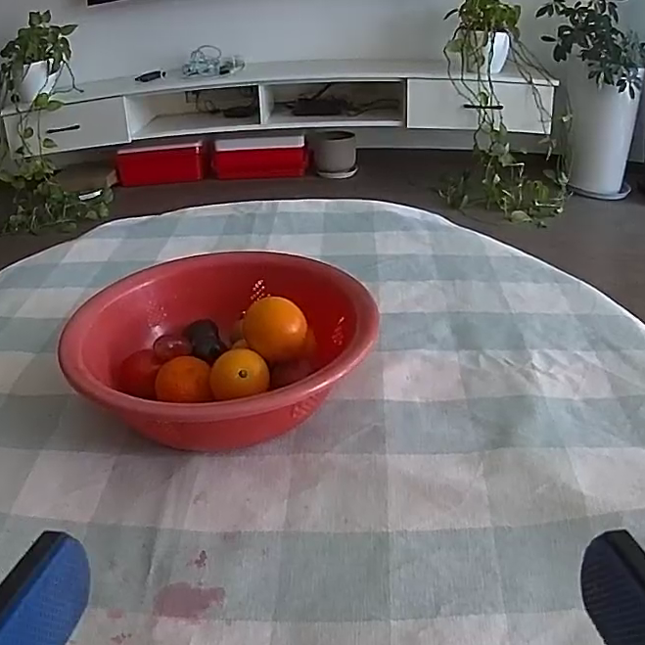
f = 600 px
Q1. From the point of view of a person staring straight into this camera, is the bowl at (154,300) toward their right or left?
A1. Right.

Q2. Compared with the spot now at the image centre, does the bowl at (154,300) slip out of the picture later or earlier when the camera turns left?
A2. Later.

